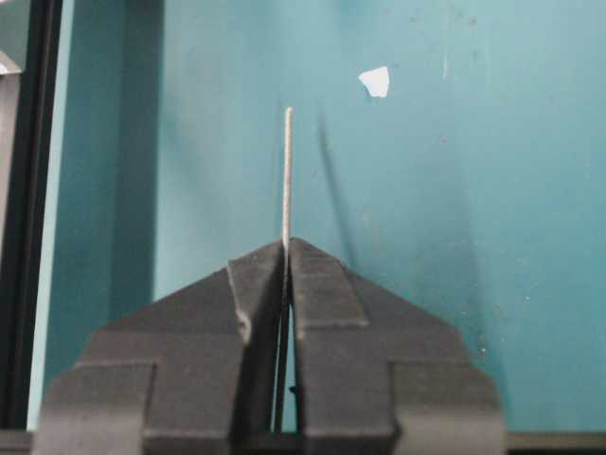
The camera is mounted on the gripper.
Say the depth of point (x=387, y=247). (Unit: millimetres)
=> Around 188 millimetres
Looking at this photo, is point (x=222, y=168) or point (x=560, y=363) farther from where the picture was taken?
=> Point (x=222, y=168)
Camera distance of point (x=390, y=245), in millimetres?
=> Around 188 millimetres
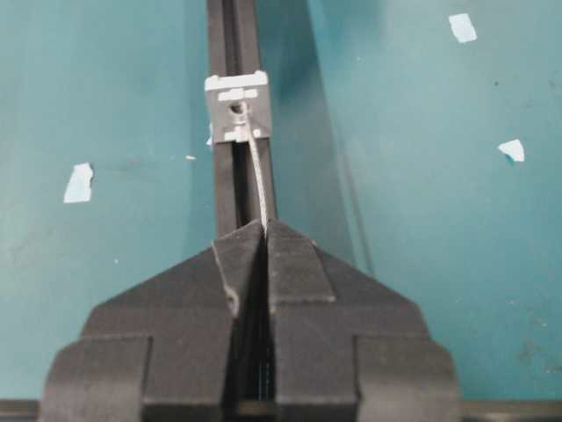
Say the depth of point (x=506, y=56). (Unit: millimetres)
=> Around 261 millimetres
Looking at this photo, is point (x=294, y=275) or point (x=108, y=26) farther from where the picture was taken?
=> Point (x=108, y=26)
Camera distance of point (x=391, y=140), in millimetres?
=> Around 240 millimetres
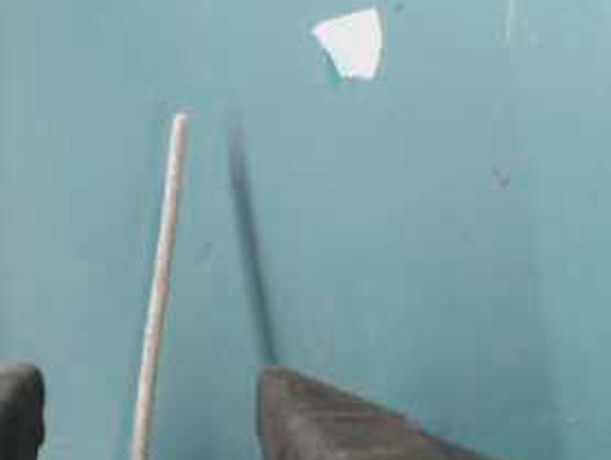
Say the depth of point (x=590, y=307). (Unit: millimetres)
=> Around 196 millimetres
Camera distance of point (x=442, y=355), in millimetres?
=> Around 194 millimetres
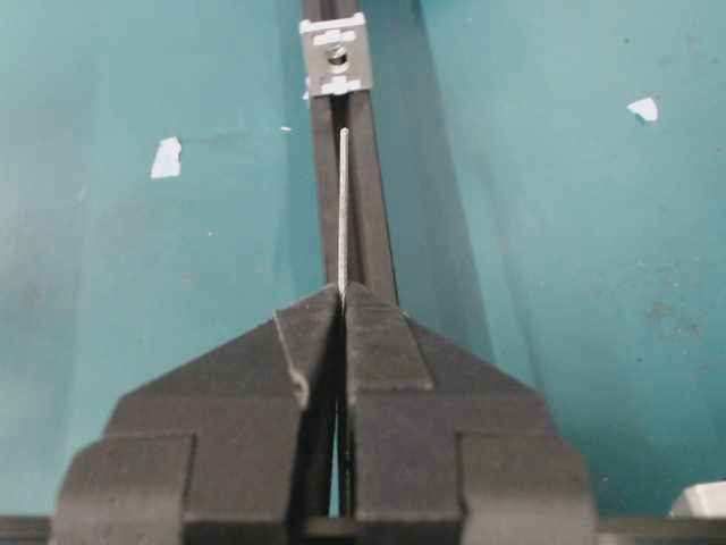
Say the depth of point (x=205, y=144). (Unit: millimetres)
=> Around 282 millimetres
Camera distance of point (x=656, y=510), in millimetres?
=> Around 202 millimetres
